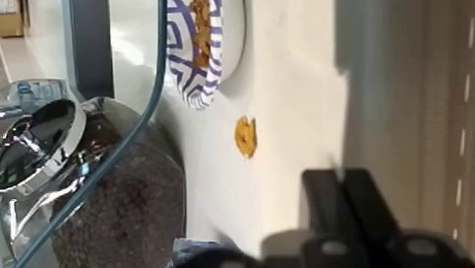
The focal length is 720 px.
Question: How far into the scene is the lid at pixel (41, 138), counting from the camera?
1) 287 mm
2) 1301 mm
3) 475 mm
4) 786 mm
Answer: 4

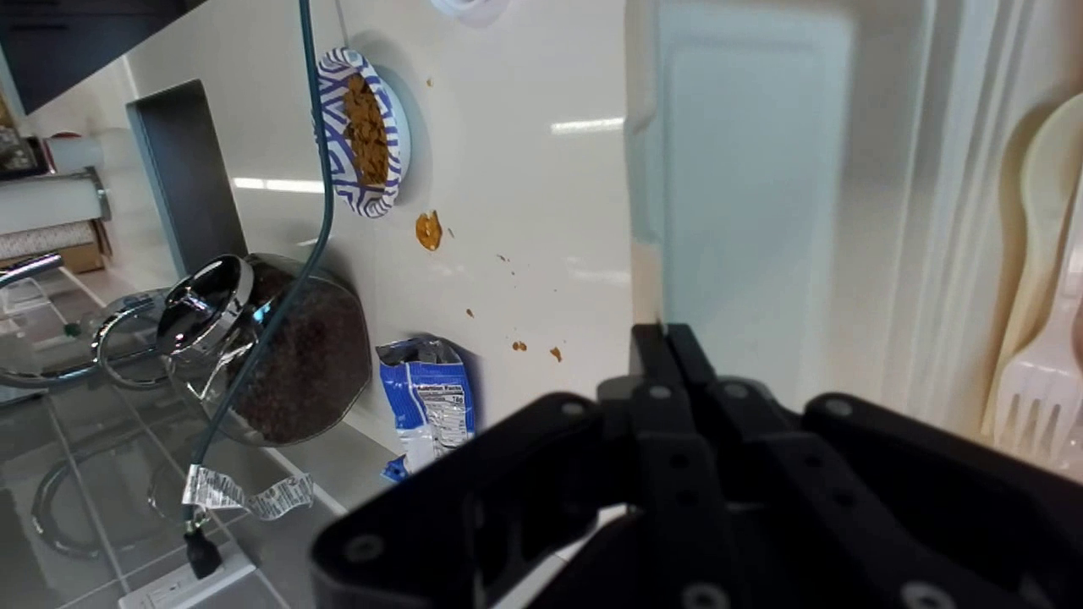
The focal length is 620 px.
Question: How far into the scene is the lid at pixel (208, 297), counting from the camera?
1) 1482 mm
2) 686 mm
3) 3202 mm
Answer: 2

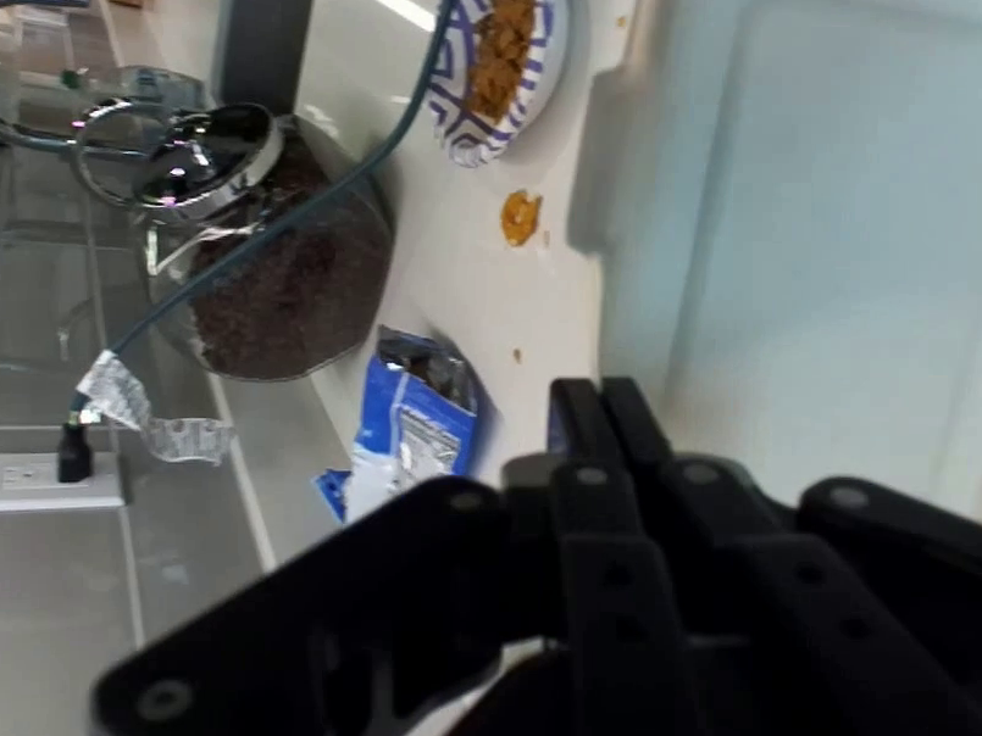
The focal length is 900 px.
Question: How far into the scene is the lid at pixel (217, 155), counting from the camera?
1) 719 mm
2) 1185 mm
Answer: 1

